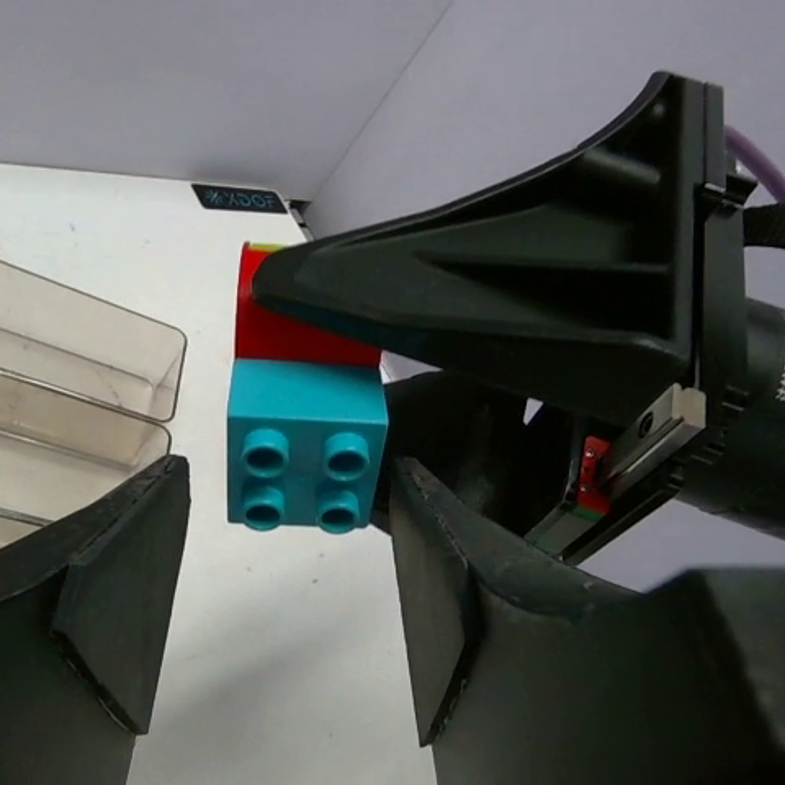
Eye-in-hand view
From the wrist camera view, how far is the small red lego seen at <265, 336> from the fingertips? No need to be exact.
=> 0.03 meters
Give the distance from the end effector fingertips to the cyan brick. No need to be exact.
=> 0.03 meters
